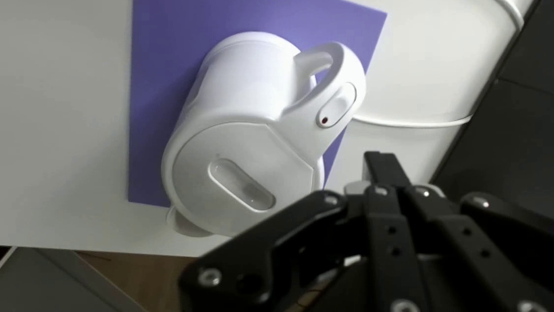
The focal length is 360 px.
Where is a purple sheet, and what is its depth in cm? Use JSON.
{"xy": [157, 71], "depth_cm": 40.6}
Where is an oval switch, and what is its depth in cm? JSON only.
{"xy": [337, 105], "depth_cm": 25.5}
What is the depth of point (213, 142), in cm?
25.3
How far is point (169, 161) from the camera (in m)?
0.260
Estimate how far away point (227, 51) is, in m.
0.352
